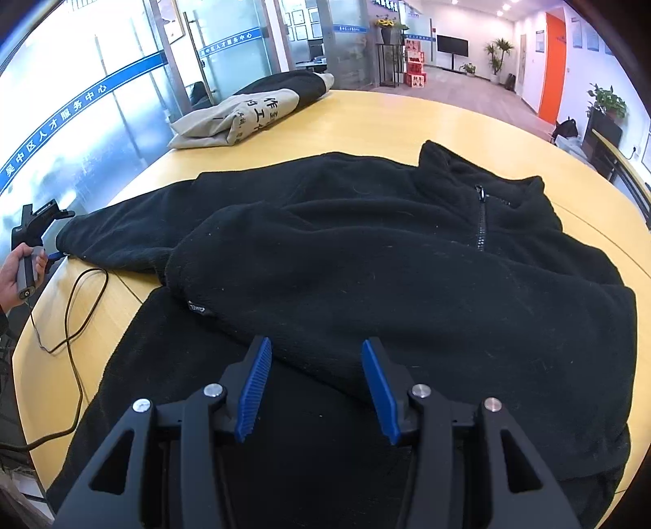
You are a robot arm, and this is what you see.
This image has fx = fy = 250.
Input: how far point 361,145 from point 131,240
Report lengths in m.
Output: 0.385
Input: Along the viewing direction, how far away is the fleece at 390,260, in m? Write not visible for anything that's not in the picture.
Output: 0.190
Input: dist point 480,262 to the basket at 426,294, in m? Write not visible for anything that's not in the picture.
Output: not visible
Input: Measure point 443,139 to point 253,170, straight line. Report lengths in m.
Output: 0.334
